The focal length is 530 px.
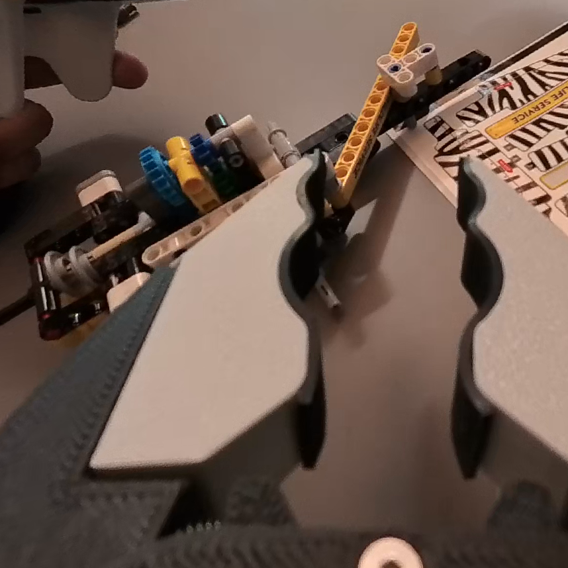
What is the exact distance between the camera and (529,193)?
0.189 metres

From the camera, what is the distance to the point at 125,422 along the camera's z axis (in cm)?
7.7

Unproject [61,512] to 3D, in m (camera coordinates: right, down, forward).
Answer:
(-0.022, 0.024, 0.069)

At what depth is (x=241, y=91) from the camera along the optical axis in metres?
0.287

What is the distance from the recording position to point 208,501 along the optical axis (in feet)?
0.236

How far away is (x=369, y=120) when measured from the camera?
20.7 centimetres

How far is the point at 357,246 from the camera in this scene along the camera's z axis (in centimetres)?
21.0

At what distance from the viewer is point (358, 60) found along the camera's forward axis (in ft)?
0.870

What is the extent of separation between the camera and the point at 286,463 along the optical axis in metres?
0.079

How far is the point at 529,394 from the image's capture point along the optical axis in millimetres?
69
